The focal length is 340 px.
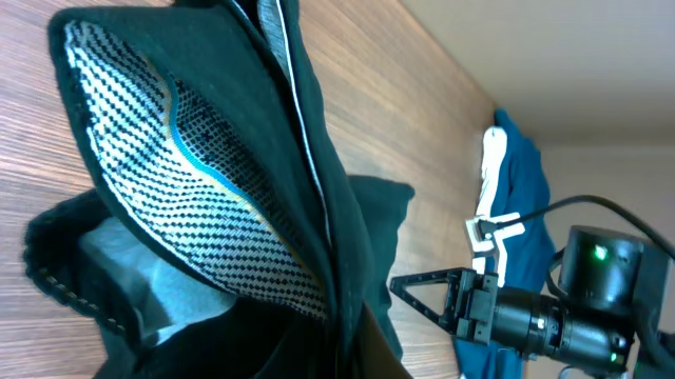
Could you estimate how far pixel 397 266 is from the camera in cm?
48.7

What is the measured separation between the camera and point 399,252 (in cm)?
49.1

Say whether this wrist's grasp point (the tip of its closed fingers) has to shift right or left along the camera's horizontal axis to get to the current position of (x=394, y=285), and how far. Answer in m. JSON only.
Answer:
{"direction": "right", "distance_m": 0.062}

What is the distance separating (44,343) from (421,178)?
46.9 centimetres

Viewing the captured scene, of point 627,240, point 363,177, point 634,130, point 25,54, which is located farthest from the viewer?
point 634,130

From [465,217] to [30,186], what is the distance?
0.616m

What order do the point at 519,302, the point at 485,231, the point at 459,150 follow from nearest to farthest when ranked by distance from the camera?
the point at 519,302
the point at 485,231
the point at 459,150

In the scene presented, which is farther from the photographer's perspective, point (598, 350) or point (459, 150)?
point (459, 150)

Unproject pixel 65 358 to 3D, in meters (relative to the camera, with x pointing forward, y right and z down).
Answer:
(0.224, -0.181, 0.111)

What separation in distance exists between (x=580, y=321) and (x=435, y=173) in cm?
31.6

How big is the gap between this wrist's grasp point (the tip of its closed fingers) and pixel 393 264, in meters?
0.401

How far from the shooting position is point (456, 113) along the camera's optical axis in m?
0.635

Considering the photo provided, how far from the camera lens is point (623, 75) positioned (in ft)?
1.928

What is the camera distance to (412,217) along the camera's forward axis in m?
0.519

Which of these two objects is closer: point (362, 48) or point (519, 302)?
point (519, 302)

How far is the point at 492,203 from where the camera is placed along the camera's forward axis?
2.312ft

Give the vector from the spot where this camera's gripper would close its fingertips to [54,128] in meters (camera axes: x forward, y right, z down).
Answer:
(0.130, -0.188, -0.075)

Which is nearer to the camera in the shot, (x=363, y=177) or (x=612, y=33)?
(x=363, y=177)

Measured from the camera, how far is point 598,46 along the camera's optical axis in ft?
1.745

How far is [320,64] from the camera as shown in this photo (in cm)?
39.7

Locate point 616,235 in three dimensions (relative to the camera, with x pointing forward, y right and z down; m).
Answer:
(0.288, 0.236, 0.038)

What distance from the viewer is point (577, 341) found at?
0.962ft

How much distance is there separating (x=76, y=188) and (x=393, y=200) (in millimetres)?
357

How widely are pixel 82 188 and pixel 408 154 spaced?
40.5cm

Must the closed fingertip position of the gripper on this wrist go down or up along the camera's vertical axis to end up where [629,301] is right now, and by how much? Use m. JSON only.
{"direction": "down", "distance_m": 0.058}

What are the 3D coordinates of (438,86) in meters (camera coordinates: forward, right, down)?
(0.590, 0.172, -0.180)

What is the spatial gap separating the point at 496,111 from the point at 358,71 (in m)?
0.462
